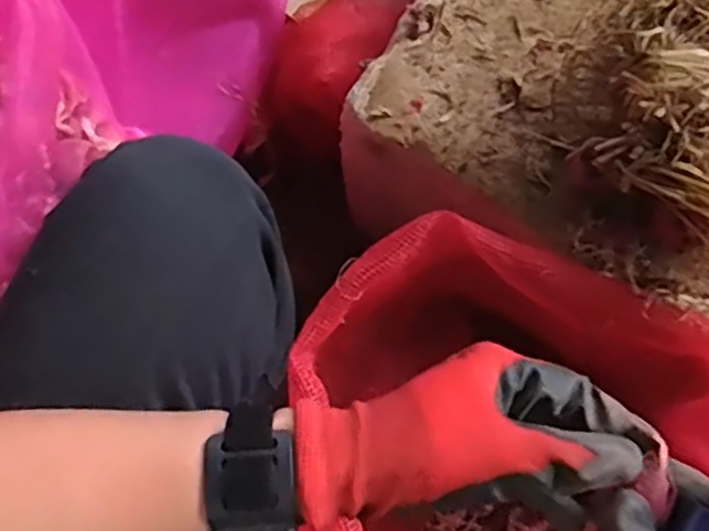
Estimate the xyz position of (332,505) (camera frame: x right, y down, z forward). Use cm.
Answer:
(-0.9, 9.8, 30.8)

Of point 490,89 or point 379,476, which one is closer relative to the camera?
point 379,476

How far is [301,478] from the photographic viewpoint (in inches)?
11.94

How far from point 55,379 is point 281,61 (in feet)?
1.407

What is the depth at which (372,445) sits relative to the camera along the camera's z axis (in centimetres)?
30.9

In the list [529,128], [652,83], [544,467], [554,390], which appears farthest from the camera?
[529,128]

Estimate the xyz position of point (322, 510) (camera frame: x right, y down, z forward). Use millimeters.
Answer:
(-13, 100, 307)

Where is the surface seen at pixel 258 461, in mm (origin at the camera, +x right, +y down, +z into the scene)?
(-39, 79, 302)

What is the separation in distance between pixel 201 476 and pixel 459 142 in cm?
34.7

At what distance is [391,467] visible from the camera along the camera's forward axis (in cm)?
30.5

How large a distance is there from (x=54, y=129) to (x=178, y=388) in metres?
0.229

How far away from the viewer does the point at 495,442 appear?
1.003ft

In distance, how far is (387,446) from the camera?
307 millimetres

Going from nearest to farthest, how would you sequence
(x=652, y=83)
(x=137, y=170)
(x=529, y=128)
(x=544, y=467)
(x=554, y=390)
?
(x=544, y=467)
(x=554, y=390)
(x=137, y=170)
(x=652, y=83)
(x=529, y=128)

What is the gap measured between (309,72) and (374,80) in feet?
0.274

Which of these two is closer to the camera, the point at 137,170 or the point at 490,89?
the point at 137,170

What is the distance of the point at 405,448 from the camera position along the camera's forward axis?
306 millimetres

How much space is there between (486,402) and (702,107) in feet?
0.815

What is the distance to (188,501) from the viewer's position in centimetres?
30.0

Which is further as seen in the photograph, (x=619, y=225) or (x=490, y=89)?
(x=490, y=89)

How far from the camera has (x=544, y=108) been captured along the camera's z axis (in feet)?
1.832

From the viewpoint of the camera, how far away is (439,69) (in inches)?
22.85

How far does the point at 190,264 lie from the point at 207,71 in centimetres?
41.8
